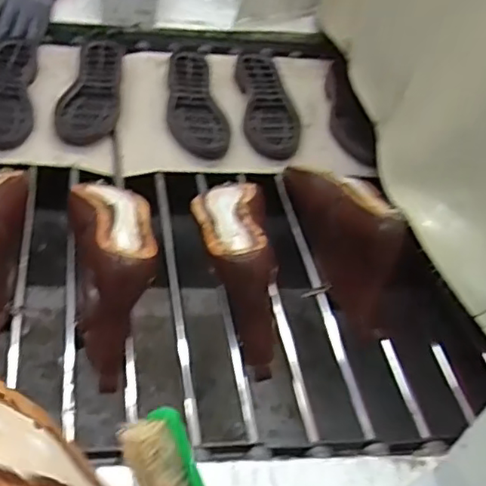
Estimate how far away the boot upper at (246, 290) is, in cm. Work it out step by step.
Opposite edges: (204, 192), (271, 377)
Actual span ≈ 22.5 cm
Span in the image = √((271 − 204)² + (377 − 192)²) = 197 px
Focal length ≈ 600 px
Distance = focal length × actual span / span in the image = 600 × 22.5 / 197 = 68.5 cm
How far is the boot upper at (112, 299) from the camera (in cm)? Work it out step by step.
Opposite edges: (97, 181), (114, 392)
Actual span ≈ 23.1 cm
Span in the image = √((114 − 97)² + (392 − 181)²) = 212 px
Distance = focal length × actual span / span in the image = 600 × 23.1 / 212 = 65.4 cm
